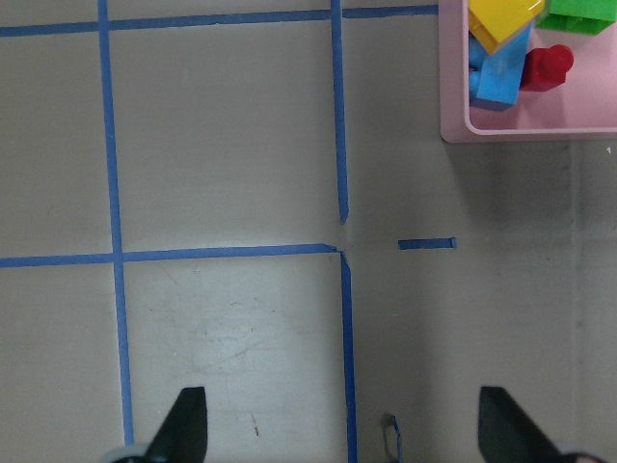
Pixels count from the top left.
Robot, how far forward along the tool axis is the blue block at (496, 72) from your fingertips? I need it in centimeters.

28.8 cm

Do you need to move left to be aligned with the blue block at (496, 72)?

no

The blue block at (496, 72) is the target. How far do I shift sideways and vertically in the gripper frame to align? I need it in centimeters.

right by 16.1 cm, up by 17.9 cm

